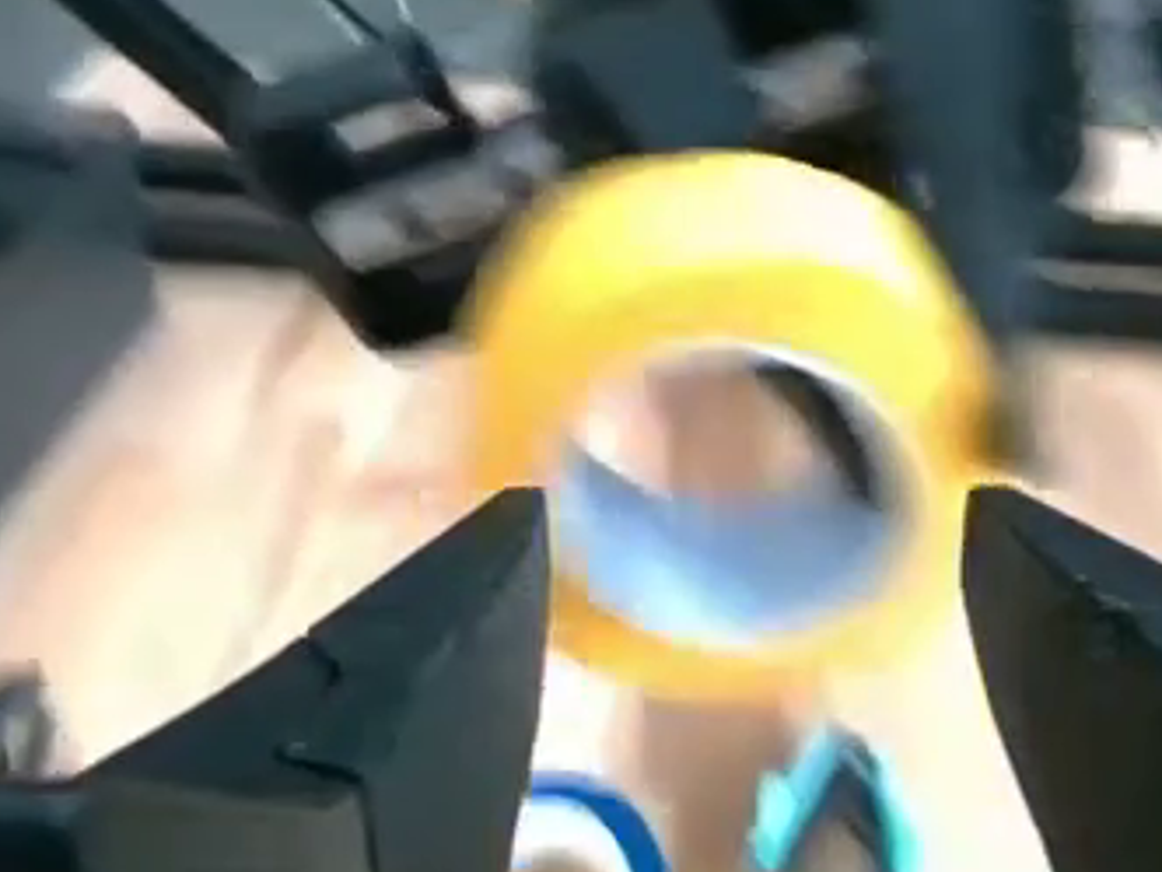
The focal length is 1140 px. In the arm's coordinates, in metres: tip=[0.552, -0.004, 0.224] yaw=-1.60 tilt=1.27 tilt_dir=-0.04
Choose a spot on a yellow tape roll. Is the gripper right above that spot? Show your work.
Yellow tape roll: pixel (733, 250)
Where the gripper would land: (752, 685)
Error right in the image ≈ -0.005 m
Error up in the image ≈ 0.018 m
Image right, in the arm's axes = (cos(yaw), sin(yaw)) = (cos(-1.60), sin(-1.60)) = (-0.029, -1.000)
Image up, in the arm's axes = (-sin(yaw), cos(yaw)) = (1.000, -0.029)
Move = error right × image right + error up × image up = -0.005 × (-0.029, -1.000) + 0.018 × (1.000, -0.029) = (0.018, 0.004) m
Target = tip + move = (0.552, -0.004) + (0.018, 0.004) = (0.570, 0.000) m
Length of the move = √(0.018² + 0.004²) = 0.018 m
Lined up (within 0.02 m)? 0.018 < 0.02, so yes
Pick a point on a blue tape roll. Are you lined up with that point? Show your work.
Blue tape roll: pixel (561, 789)
Where the gripper would land: (752, 685)
Error right in the image ≈ -0.030 m
Error up in the image ≈ 0.087 m (measured in the arm's xy plane; from this camera angle, the point appears below the landing spot)
Image right, in the arm's axes = (cos(yaw), sin(yaw)) = (cos(-1.60), sin(-1.60)) = (-0.029, -1.000)
Image up, in the arm's axes = (-sin(yaw), cos(yaw)) = (1.000, -0.029)
Move = error right × image right + error up × image up = -0.030 × (-0.029, -1.000) + 0.087 × (1.000, -0.029) = (0.088, 0.027) m
Target = tip + move = (0.552, -0.004) + (0.088, 0.027) = (0.640, 0.023) m
Length of the move = √(0.088² + 0.027²) = 0.092 m
Lined up (within 0.02 m)? 0.092 ≥ 0.02, so no
